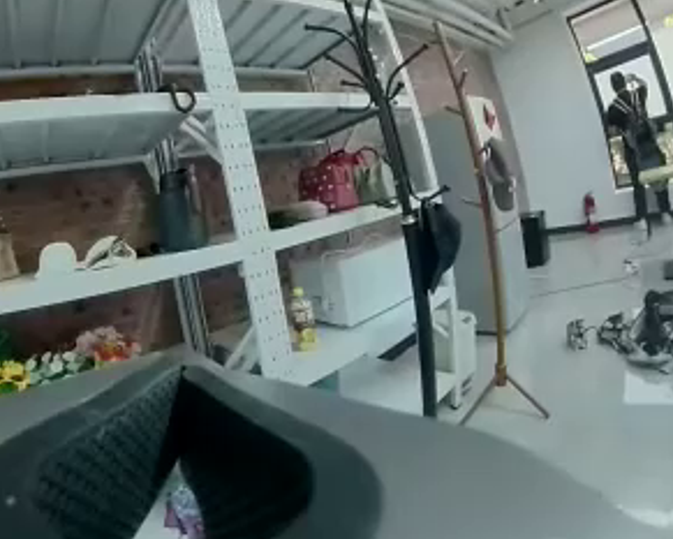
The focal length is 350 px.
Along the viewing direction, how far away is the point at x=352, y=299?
Roughly 133 cm.
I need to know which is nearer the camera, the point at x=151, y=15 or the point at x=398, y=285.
The point at x=151, y=15.
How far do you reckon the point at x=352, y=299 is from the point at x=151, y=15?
Roughly 125 cm.
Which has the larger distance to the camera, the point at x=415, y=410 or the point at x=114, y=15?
The point at x=415, y=410.
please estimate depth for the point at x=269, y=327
Roughly 98 cm.
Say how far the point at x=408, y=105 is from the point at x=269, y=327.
Roughly 113 cm.
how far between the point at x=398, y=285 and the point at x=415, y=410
Roughly 53 cm.
